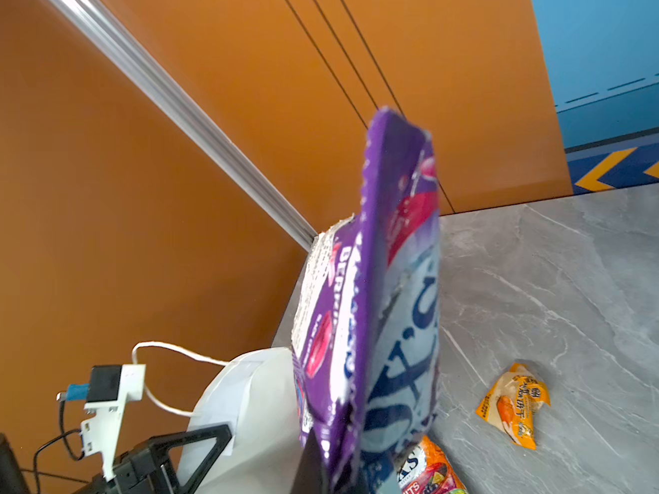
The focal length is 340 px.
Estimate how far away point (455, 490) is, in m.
0.40
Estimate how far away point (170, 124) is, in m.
0.71
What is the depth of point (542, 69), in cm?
44.5
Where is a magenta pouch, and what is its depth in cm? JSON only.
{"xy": [367, 312], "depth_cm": 7.1}
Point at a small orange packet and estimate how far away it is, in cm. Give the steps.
Location: (517, 391)
Opposite edges: (504, 431), (541, 381)
Apparent size = √((541 − 504)² + (431 − 381)²) = 62 px
True size ≈ 7.3 cm
Distance from the camera = focal length × true size ÷ apparent size = 340 × 7.3 ÷ 62 = 40.0 cm
